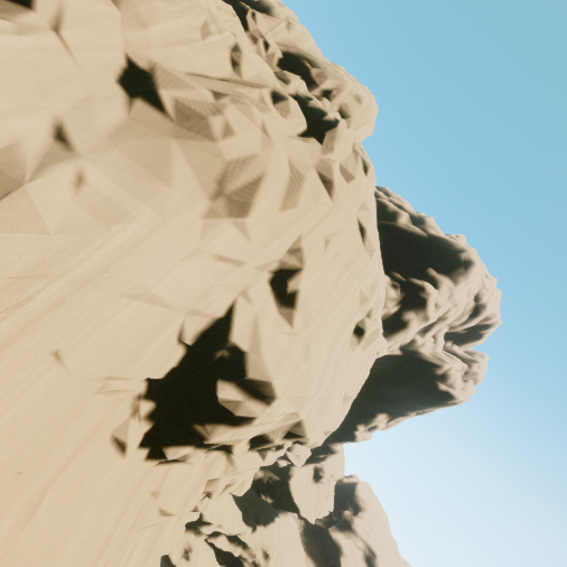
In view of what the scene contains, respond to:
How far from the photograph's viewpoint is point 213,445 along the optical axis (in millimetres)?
10628

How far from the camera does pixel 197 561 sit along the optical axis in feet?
107

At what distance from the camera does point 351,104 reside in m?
21.5

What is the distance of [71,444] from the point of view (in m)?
7.51

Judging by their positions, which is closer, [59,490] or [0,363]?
[0,363]

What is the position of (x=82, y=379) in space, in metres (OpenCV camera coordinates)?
(-4.08, 1.95, 7.09)

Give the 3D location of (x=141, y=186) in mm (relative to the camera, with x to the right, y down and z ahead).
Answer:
(-2599, -1764, 6610)

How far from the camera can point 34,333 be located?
5697mm

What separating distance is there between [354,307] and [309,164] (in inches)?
226

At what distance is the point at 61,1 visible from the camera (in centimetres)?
754

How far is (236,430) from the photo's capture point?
10217 millimetres

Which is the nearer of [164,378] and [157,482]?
[164,378]

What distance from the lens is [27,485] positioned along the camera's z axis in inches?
265

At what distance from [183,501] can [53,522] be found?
4412 millimetres

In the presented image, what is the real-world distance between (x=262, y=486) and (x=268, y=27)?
1848 inches

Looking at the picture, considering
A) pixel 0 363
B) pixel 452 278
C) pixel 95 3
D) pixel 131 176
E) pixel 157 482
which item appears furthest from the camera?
pixel 452 278

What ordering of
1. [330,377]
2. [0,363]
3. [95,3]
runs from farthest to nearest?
[330,377] → [95,3] → [0,363]

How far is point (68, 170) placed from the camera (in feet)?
18.8

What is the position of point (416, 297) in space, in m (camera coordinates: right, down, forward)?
(11.22, 1.25, 30.54)

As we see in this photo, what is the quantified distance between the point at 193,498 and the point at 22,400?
7.48 meters

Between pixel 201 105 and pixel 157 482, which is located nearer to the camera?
pixel 201 105

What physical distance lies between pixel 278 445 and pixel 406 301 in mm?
20755

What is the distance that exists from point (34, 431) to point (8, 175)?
4.48m
